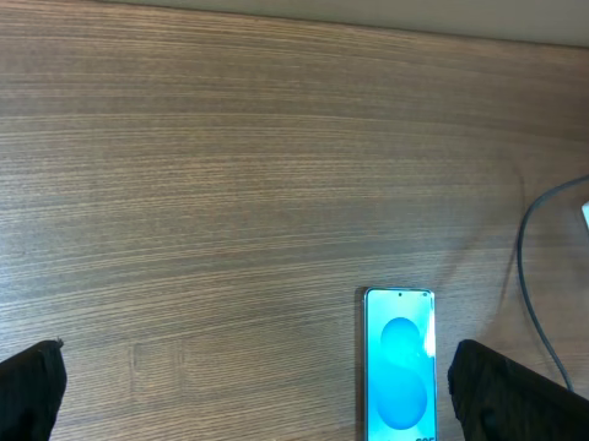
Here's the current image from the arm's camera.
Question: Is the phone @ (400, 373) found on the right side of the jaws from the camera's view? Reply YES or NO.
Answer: YES

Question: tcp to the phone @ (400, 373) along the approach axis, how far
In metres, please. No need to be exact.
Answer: 0.18m or so.

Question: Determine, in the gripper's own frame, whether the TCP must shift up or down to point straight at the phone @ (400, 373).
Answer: It's down.

